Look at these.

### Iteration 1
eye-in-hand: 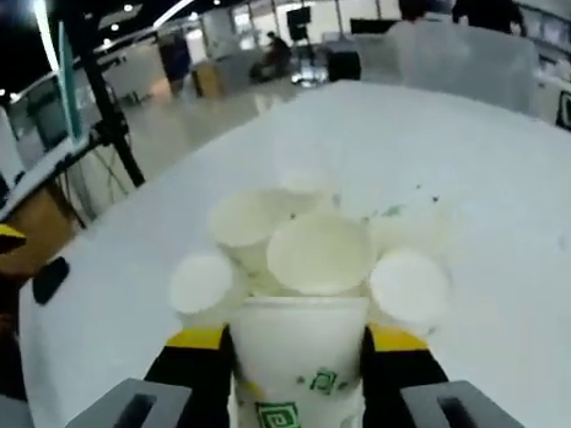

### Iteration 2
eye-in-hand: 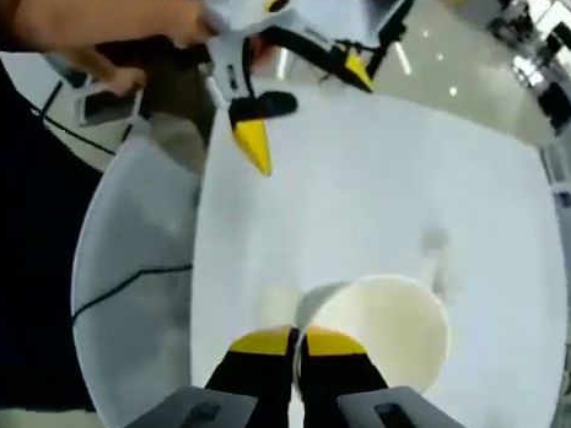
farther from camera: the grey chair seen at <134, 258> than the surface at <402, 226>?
no

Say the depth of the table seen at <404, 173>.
51.8 centimetres, roughly.

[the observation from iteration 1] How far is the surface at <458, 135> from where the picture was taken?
Its depth is about 43.3 centimetres.

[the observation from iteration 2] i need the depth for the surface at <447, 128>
Approximately 59.0 centimetres.

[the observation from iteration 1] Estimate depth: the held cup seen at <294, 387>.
Roughly 8.7 centimetres from the viewpoint.

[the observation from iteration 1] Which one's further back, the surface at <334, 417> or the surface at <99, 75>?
The surface at <99, 75> is further.

